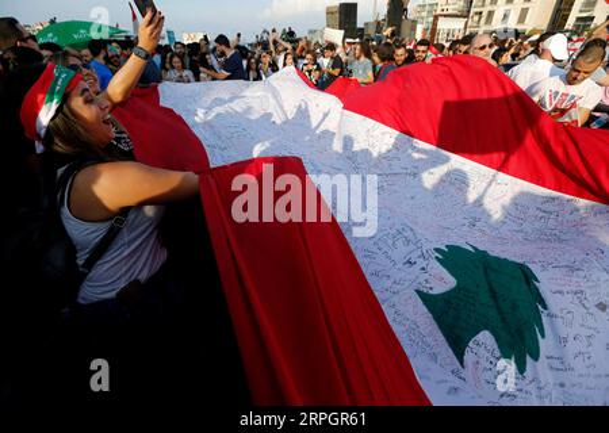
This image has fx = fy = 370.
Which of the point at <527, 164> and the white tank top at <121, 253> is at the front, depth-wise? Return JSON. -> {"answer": "white tank top at <121, 253>"}
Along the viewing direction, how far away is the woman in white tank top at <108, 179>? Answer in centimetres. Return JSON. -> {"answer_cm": 98.6}
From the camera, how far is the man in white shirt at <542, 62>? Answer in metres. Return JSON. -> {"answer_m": 2.775}
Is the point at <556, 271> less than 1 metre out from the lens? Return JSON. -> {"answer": false}
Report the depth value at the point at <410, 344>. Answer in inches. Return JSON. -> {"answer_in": 45.9}
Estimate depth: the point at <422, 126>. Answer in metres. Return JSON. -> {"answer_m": 1.844}
